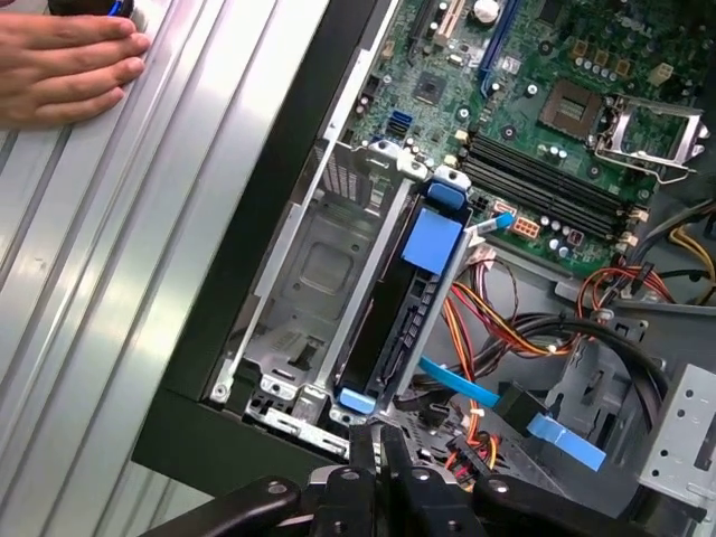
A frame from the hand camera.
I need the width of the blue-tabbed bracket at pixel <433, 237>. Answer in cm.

roughly 2.1 centimetres

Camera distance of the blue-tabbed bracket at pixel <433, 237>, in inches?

roughly 8.2 inches

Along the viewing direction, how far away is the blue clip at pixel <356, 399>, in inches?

roughly 8.0 inches

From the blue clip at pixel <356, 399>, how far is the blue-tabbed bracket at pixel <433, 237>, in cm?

roughly 8.3 centimetres

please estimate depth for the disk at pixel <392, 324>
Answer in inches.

roughly 8.3 inches

